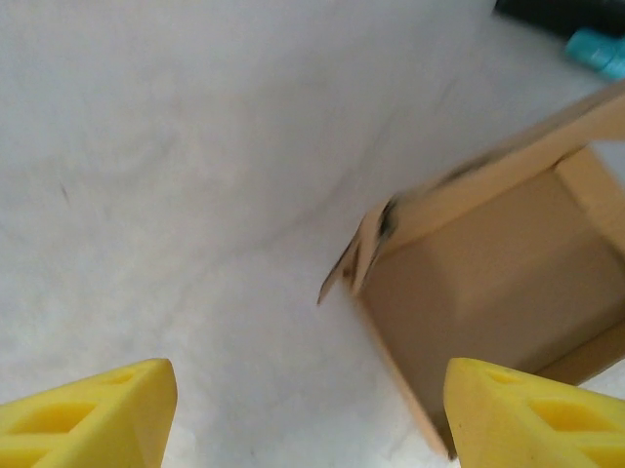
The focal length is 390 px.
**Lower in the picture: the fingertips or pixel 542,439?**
pixel 542,439

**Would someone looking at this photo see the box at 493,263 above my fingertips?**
yes

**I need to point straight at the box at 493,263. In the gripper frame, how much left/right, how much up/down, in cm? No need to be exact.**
right: 15cm, down: 9cm

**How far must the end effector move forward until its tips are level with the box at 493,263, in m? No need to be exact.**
approx. 0.21m

